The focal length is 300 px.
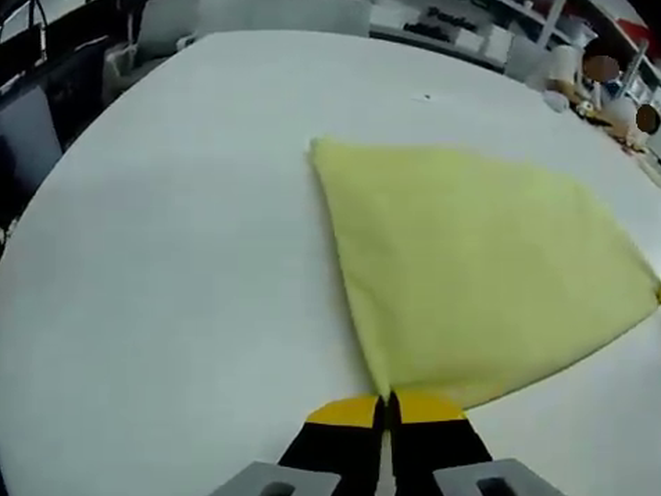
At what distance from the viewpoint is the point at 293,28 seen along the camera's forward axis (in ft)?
2.61

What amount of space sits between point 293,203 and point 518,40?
1.96 meters

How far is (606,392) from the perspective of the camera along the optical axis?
11.5cm

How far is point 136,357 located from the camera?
0.385ft

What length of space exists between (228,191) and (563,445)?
27.1 centimetres

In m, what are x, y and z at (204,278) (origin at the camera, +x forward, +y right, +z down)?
(0.152, -0.070, 0.016)

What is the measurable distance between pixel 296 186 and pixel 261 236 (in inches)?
2.08

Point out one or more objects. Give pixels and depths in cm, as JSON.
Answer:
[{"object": "white table", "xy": [175, 249], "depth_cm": 16.3}, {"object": "pale yellow garment", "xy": [474, 263], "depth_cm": 17.4}]

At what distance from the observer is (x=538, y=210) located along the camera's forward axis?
0.754 feet

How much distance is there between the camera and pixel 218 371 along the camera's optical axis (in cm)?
12.1

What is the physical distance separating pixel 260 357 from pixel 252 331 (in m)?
0.01

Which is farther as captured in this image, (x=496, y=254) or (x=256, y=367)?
(x=496, y=254)

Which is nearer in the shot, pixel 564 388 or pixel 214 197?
pixel 564 388

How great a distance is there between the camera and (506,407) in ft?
0.38

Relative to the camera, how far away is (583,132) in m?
0.62

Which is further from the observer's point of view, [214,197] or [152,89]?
[152,89]

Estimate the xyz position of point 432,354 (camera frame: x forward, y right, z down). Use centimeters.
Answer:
(13.1, 4.9, 5.2)

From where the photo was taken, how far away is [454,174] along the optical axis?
0.24 metres
